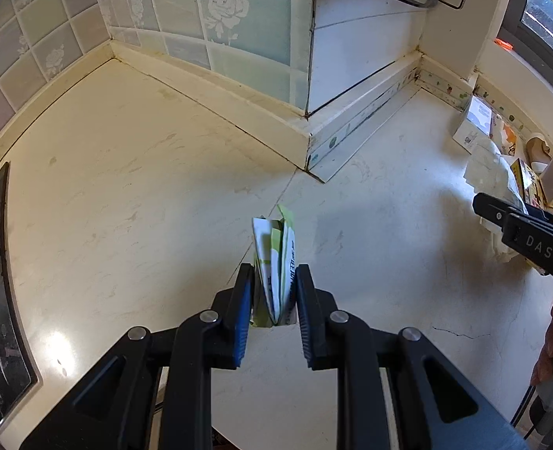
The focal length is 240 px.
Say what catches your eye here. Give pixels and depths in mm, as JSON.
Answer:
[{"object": "folded green-and-white wrapper", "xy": [276, 258], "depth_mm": 103}]

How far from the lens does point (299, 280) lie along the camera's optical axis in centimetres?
9.5

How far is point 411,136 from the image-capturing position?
8.22 inches

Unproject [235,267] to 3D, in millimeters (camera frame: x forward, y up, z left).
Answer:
(155, -28, 27)

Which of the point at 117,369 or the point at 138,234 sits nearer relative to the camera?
the point at 117,369

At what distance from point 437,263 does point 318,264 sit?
0.09m

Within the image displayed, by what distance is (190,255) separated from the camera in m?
0.16

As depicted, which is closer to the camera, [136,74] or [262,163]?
[262,163]

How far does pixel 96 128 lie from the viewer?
0.23m

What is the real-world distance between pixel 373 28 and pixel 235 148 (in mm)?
159

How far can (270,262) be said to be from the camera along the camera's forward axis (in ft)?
0.33

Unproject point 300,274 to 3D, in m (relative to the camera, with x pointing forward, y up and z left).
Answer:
(0.099, -0.021, -0.010)

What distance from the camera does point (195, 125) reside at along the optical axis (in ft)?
0.70

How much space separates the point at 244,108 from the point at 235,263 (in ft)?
0.41

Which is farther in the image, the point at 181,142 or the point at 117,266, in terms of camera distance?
the point at 181,142

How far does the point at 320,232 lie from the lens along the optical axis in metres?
0.17

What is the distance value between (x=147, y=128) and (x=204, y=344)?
23.9cm

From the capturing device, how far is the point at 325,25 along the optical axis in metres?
0.10
